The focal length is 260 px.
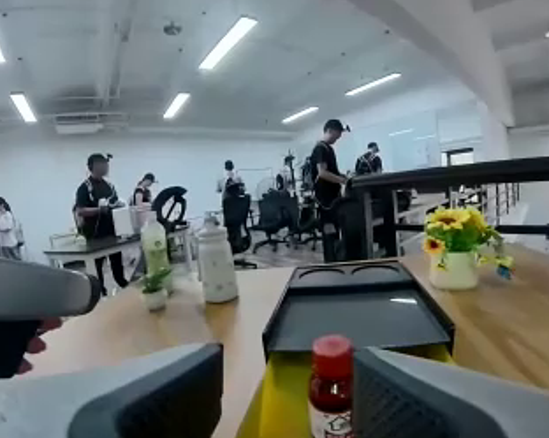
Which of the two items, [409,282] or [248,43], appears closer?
[409,282]

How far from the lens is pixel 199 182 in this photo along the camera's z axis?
5909 mm

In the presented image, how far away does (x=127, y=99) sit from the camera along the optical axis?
4995mm

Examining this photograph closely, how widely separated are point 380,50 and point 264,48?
7.486 ft

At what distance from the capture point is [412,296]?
0.344 m

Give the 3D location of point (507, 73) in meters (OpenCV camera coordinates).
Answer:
(4.624, -2.951, 3.850)

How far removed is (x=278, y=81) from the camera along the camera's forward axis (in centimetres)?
552.2

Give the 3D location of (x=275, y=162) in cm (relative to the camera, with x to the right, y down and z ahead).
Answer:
(1.6, -139.0, 646.7)

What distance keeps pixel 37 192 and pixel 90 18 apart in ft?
12.330

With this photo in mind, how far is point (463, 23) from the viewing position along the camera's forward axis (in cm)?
240.0

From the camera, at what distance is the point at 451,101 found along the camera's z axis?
424.7 cm

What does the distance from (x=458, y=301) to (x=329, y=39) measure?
4963 millimetres

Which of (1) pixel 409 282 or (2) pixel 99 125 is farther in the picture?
(2) pixel 99 125

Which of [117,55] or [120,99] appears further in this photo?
[120,99]

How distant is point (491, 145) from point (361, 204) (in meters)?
4.567

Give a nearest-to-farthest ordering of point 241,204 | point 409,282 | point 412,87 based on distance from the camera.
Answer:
point 409,282 → point 241,204 → point 412,87

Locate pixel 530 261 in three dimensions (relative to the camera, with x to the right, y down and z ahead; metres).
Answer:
(0.621, 0.102, 0.487)

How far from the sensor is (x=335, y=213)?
5.626 feet

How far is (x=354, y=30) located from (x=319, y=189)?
10.994ft

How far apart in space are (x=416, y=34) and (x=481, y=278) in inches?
84.54

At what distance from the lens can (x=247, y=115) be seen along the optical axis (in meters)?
5.930

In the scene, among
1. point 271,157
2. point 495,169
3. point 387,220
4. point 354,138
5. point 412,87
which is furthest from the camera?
point 271,157

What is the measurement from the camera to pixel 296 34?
3.867 meters
